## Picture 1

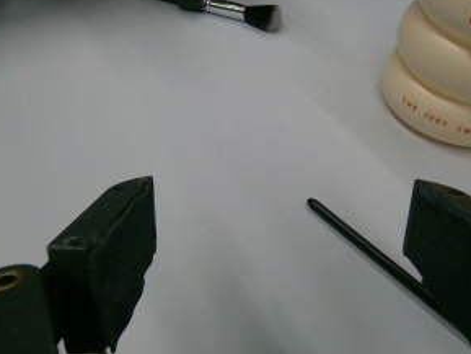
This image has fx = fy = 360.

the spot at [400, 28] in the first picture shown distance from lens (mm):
216
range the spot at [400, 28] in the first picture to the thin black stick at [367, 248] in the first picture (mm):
139
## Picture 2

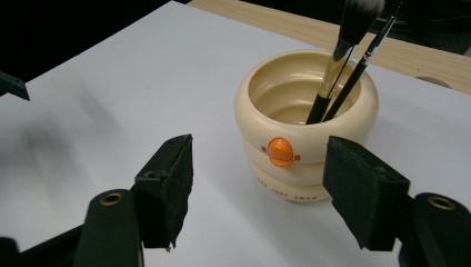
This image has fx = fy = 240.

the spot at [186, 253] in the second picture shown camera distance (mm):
216
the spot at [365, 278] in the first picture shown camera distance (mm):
173
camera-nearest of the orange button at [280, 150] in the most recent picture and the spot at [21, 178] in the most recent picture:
orange button at [280, 150] in the most recent picture
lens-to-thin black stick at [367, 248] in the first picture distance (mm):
179
